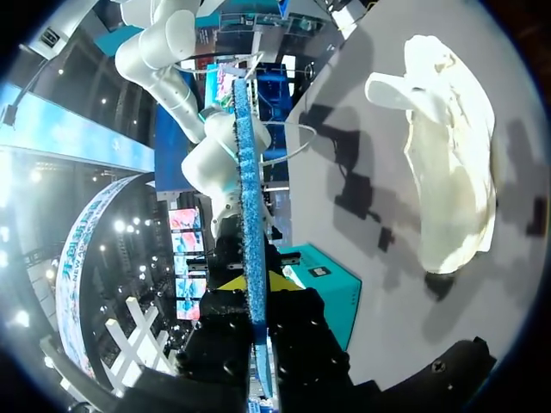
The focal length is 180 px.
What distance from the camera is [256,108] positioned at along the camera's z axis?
2.298 m

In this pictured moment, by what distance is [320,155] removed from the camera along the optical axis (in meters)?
0.571

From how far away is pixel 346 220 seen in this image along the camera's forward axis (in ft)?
1.488

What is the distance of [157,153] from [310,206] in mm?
2286

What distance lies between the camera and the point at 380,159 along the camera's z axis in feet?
0.988

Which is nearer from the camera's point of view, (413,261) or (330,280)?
(413,261)

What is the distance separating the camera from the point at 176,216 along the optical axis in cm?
573.0

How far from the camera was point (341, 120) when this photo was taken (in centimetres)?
41.5

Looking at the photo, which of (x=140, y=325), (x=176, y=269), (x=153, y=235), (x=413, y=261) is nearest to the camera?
(x=413, y=261)

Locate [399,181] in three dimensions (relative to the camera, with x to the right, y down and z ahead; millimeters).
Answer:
(229, -42, 260)

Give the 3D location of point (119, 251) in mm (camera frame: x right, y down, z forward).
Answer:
(-4077, 1236, 3561)

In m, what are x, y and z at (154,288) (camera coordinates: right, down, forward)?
(-3.951, 2.832, 4.857)

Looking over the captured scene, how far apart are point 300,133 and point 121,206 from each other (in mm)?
5205

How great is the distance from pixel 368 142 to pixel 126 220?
5656mm

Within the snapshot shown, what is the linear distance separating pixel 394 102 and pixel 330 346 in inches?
7.03

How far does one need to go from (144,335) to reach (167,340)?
1.614m

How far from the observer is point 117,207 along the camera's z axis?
3606 millimetres

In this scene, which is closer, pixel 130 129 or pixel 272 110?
pixel 272 110

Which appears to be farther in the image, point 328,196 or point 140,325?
point 140,325

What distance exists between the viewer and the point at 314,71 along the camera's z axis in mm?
1872

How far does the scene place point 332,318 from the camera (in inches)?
14.77

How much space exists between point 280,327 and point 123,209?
5.572m

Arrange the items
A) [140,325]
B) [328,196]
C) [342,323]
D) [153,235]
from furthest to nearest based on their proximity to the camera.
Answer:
[153,235]
[140,325]
[328,196]
[342,323]
